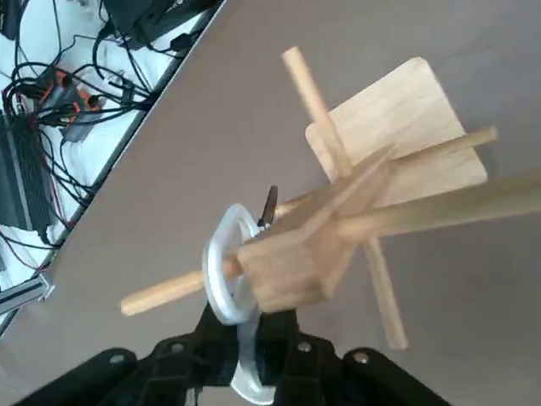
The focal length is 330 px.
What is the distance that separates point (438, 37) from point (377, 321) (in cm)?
36.2

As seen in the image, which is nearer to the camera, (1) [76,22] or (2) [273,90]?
(2) [273,90]

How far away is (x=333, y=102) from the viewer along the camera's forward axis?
1.351ft

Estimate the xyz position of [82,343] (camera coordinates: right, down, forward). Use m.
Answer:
(-0.468, 0.349, 0.813)

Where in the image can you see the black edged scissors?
(233, 297)

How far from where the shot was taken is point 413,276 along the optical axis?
42.1cm

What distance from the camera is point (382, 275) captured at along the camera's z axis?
196mm

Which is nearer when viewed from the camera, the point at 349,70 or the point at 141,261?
the point at 349,70

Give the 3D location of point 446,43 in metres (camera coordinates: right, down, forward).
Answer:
(0.187, -0.169, 0.347)

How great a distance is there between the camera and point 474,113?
0.35m

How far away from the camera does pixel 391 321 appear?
0.623 ft

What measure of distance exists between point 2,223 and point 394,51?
85.6 centimetres

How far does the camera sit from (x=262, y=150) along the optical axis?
18.54 inches

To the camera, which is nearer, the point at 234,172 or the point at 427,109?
the point at 427,109

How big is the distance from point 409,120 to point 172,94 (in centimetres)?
35.0

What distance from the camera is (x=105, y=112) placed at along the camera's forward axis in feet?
1.78

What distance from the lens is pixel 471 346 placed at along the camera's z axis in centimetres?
41.0

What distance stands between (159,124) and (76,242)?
1.215ft
